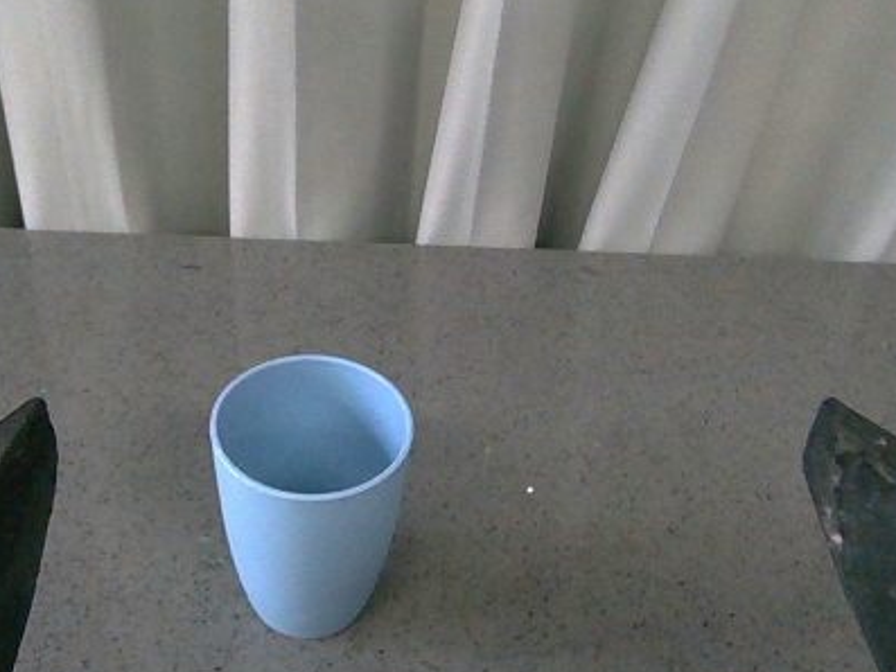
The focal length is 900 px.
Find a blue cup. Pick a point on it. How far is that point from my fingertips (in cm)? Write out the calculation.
Where the fingertips would meet: pixel (416, 433), depth ≈ 10.2 cm
Blue cup: pixel (310, 431), depth ≈ 39.2 cm
Forward = object depth − fingertip depth = 39.2 − 10.2 = 29.0 cm
Right of the fingertips ≈ -2.1 cm
Down from the fingertips ≈ 6.0 cm
Total distance = √(forward² + right² + down²) = √(29.0² + (-2.1)² + 6.0²) = 29.7 cm
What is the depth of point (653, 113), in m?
0.578
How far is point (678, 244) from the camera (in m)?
0.650
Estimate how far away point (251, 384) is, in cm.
36.8
